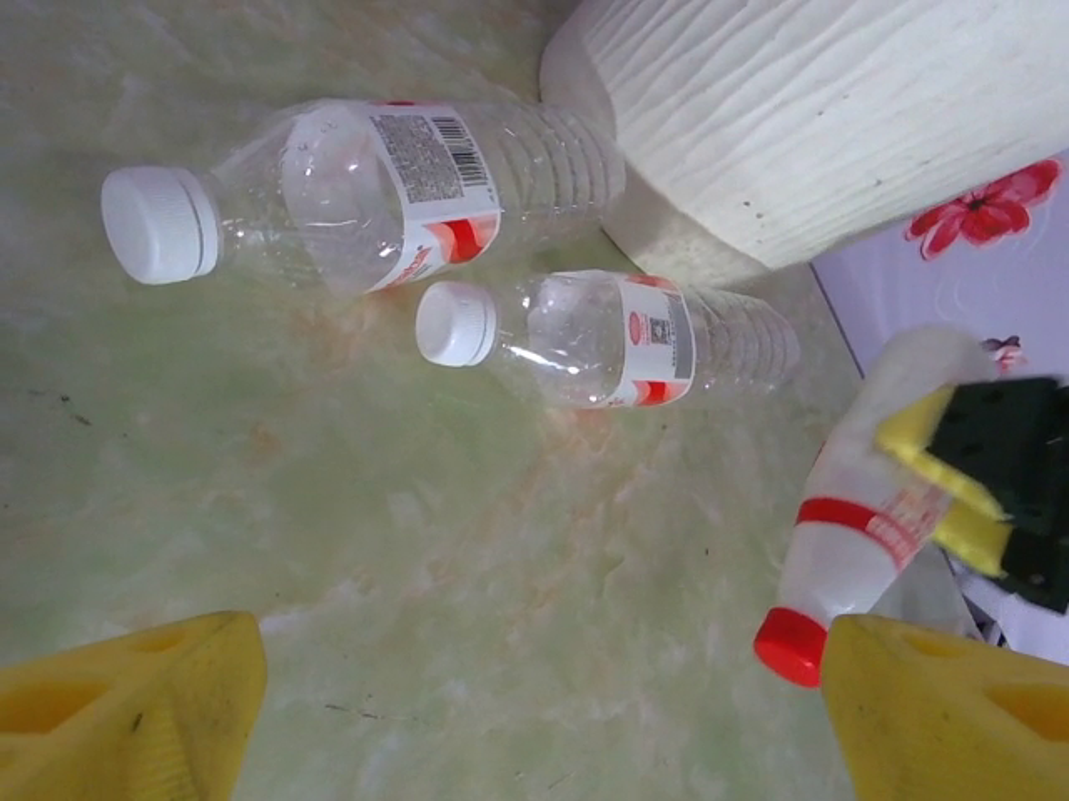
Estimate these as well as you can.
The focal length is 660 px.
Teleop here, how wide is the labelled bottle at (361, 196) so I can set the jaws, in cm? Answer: Around 6.4 centimetres, I'd say.
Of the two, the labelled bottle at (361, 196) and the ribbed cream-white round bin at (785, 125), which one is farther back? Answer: the ribbed cream-white round bin
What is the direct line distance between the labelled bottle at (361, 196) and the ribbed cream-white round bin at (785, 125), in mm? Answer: roughly 210 millimetres
